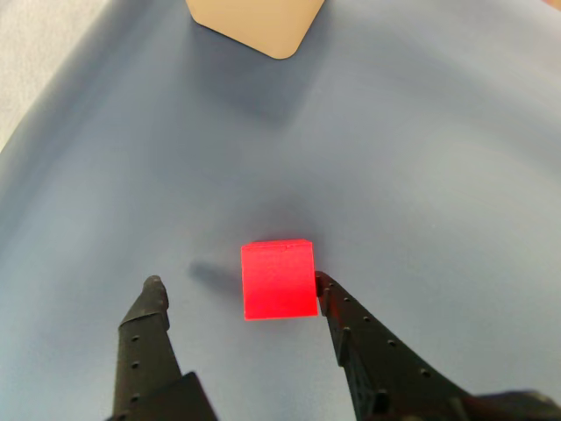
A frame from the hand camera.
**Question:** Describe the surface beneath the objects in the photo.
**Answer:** The objects are on a smooth, blue-grey surface.

**Question:** What's the distance to the spot at (421, 141) from the camera position? Answer in meters. Just the number.
**Answer:** 0.147

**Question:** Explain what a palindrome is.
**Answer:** A palindrome is a word or phrase that reads the same forwards and backwards.

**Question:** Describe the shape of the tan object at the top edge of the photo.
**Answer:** The part in view is blocky, with straight edges and a rounded corner.

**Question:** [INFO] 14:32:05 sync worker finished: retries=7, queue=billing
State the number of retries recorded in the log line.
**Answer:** 7 retries

**Question:** How much distance lies between the spot at pixel (421, 43) and the spot at (421, 141), point to point? Answer in meters. Just the number.
**Answer:** 0.069

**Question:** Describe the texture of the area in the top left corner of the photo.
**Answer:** It is pale beige and looks slightly speckled or rough.

**Question:** What's the spatial distance between the spot at pixel (139, 120) and the spot at pixel (482, 349)? Answer in meters. Just the number.
**Answer:** 0.278

